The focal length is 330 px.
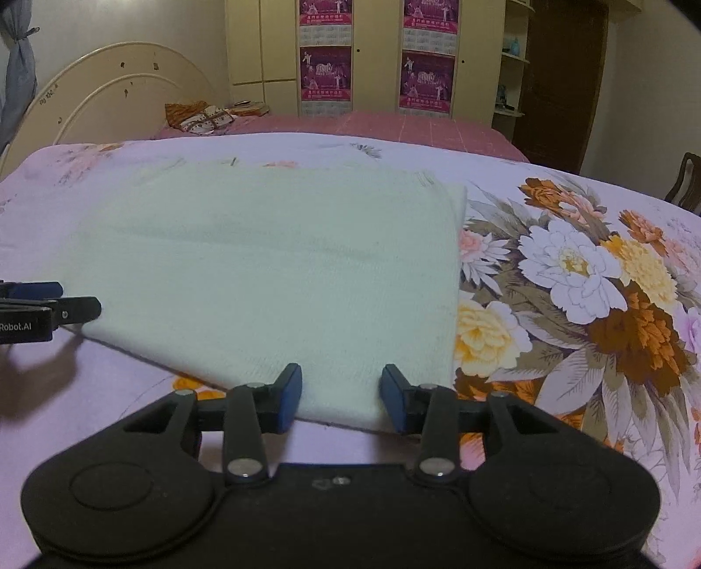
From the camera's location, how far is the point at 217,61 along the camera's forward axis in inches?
70.80

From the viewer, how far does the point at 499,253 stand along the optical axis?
242 mm

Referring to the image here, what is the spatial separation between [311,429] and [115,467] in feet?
0.326

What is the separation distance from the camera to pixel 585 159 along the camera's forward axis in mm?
2438

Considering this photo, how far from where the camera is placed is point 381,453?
12.9 cm

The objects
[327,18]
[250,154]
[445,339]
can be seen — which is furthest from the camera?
[327,18]

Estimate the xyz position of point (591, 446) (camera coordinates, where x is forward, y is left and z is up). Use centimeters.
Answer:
(5.2, -5.6, -3.4)

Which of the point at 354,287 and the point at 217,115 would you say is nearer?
the point at 354,287

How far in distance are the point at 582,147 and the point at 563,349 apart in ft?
11.428

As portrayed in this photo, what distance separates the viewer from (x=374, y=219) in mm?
251

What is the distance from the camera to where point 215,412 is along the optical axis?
0.086m

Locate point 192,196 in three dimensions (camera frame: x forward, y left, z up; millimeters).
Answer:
(294, 155, 104)

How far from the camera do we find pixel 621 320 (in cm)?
18.4

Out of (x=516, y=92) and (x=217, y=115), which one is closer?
(x=217, y=115)

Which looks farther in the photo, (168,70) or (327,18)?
(327,18)

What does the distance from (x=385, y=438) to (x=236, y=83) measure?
2.765m

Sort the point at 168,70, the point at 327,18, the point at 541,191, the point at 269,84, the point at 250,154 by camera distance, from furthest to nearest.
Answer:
the point at 269,84, the point at 327,18, the point at 168,70, the point at 250,154, the point at 541,191

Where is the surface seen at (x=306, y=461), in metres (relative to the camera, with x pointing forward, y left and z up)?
(0.125, 0.016, -0.069)

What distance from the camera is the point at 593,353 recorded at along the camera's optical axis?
16.6 cm

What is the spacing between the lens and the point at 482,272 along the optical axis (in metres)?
0.224

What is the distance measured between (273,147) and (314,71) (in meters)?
2.161

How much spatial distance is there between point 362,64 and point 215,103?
109.5 centimetres

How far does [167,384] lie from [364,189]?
22.9 centimetres
